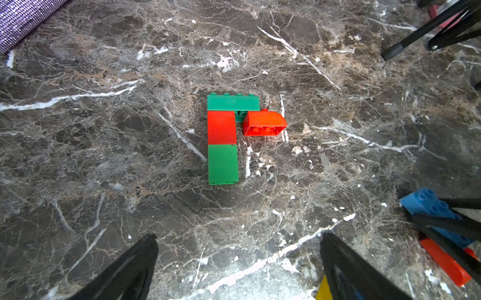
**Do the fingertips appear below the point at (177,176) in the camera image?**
yes

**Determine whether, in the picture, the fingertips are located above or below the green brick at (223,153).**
below

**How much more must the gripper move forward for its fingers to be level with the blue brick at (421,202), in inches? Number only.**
4

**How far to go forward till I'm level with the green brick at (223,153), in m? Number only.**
0.10

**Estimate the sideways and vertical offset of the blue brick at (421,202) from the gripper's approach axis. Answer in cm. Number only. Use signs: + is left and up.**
(-24, -7)

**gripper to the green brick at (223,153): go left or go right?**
left

